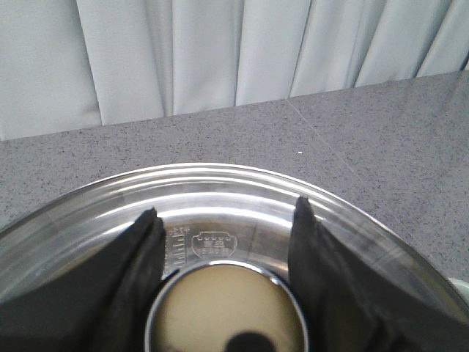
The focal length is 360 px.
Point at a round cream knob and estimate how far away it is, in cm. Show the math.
Pixel: (226, 307)
Opposite edges: (152, 306), (299, 306)
Span in the image = 299 - 152 = 147 px
Actual span ≈ 3.9 cm
Distance = focal length · actual span / span in the image = 360 · 3.9 / 147 = 9.6 cm
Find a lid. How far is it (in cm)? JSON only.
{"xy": [219, 193], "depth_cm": 21.2}
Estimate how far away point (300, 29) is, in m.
0.49
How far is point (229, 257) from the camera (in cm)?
21.6
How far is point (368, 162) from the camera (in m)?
0.46
